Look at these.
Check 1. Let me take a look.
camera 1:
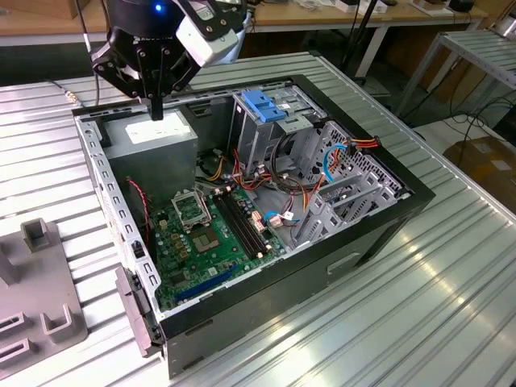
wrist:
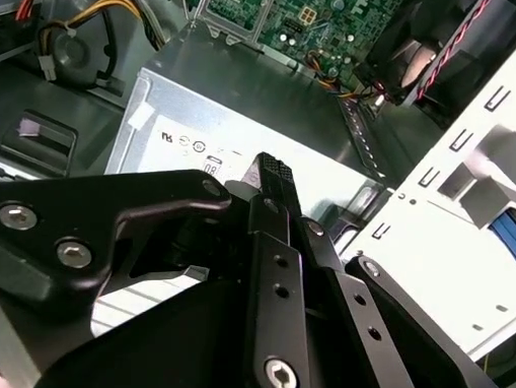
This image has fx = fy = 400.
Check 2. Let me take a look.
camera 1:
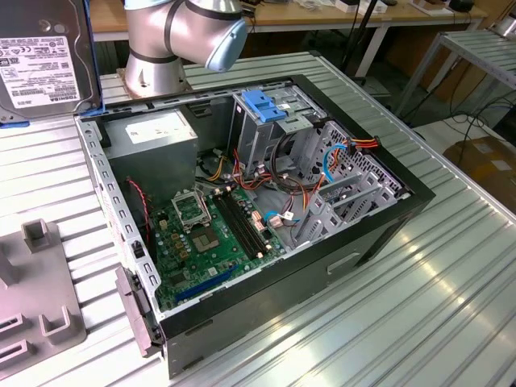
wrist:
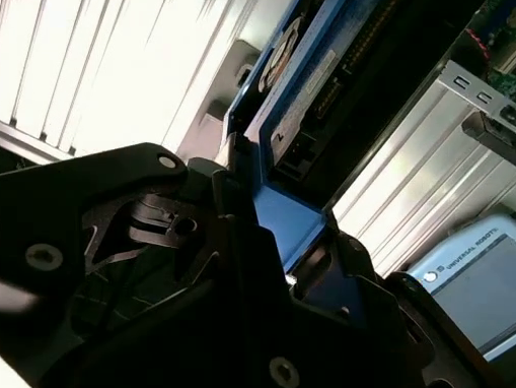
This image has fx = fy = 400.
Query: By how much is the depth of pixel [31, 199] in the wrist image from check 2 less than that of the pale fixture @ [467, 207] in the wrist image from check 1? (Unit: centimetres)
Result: 31.9 cm
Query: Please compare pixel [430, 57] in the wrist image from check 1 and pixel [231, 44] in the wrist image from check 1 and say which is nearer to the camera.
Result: Pixel [430, 57] in the wrist image from check 1
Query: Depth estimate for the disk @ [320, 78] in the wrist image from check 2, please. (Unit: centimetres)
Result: About 13.1 cm
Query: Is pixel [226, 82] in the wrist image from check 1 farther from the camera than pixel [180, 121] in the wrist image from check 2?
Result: Nope
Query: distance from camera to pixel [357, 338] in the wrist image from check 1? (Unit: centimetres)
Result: About 8.0 cm
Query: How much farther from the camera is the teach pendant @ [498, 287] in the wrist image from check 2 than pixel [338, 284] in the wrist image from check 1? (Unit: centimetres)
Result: 47.9 cm
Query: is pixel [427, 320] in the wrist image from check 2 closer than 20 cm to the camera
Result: Yep
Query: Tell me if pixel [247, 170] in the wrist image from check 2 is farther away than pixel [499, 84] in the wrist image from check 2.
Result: Nope
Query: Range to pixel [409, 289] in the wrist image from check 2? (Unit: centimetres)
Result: About 12.2 cm
